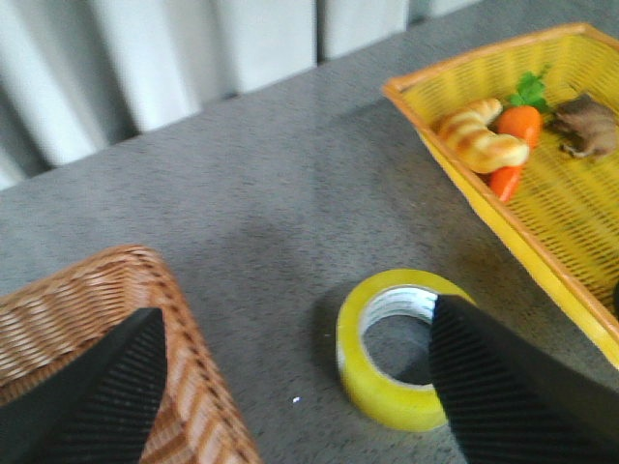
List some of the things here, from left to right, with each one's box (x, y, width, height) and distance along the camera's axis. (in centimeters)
- brown wicker basket: [0, 246, 262, 218]; 37.3 cm
- white curtain: [0, 0, 477, 188]; 50.8 cm
- yellow tape roll: [337, 269, 135, 163]; 30.6 cm
- yellow basket: [383, 23, 236, 345]; 44.4 cm
- toy croissant: [438, 98, 91, 76]; 47.3 cm
- orange toy carrot: [489, 68, 59, 134]; 47.4 cm
- brown toy animal: [550, 93, 67, 65]; 48.7 cm

